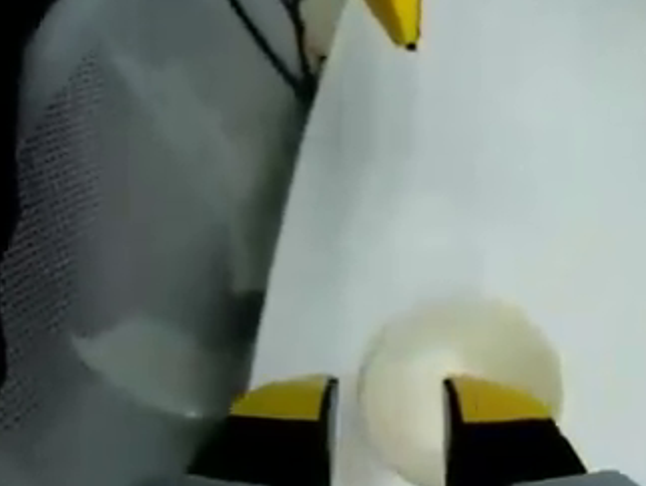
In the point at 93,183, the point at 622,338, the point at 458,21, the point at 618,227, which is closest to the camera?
the point at 93,183

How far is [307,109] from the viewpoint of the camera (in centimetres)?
32.3

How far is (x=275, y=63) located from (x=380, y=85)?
0.083 m

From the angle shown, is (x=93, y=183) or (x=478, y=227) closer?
(x=93, y=183)

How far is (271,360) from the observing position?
0.243 meters

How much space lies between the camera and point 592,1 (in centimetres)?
34.3

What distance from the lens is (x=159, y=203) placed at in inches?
8.97

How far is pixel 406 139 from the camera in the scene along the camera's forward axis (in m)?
0.290

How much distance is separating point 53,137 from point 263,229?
0.160 meters

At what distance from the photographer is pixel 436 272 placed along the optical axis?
0.835ft

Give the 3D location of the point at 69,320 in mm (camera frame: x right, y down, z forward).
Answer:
(-126, 41, 182)

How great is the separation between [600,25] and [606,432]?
386 mm

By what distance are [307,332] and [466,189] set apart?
0.457ft

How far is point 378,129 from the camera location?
0.295 meters

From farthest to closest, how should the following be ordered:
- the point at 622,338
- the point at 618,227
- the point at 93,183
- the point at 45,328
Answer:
the point at 618,227 > the point at 622,338 > the point at 93,183 > the point at 45,328

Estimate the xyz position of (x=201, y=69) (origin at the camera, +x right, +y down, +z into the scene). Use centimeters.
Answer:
(-7.6, -10.2, 23.6)

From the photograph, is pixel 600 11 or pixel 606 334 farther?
pixel 600 11

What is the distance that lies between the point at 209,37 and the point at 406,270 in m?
0.188

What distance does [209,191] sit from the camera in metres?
0.258

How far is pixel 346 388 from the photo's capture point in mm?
233

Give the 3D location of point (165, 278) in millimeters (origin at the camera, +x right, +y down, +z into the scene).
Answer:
(-91, 22, 235)

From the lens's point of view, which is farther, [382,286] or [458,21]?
[458,21]

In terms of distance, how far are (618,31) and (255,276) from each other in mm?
427
